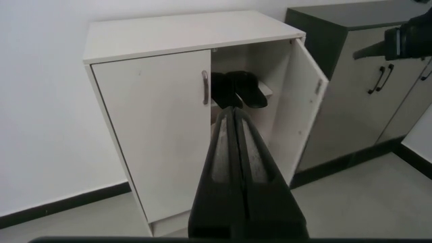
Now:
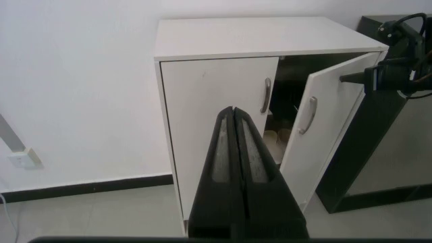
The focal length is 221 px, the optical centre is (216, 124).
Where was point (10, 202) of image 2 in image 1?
out of view
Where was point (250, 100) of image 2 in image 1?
[191, 93]
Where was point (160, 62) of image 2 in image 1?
[91, 65]
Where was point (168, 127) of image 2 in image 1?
[112, 131]
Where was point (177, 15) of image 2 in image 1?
[109, 17]
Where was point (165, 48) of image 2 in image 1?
[95, 51]
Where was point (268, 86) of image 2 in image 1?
[205, 78]
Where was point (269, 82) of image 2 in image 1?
[206, 74]
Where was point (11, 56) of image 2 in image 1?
out of view
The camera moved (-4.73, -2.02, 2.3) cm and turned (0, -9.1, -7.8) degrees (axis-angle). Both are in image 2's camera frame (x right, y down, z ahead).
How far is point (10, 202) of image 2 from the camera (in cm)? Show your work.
In image 1: out of view, so can't triangulate
Estimated depth ≈ 95.5 cm
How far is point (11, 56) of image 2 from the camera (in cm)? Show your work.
In image 1: out of view, so can't triangulate
Estimated depth ≈ 62.2 cm
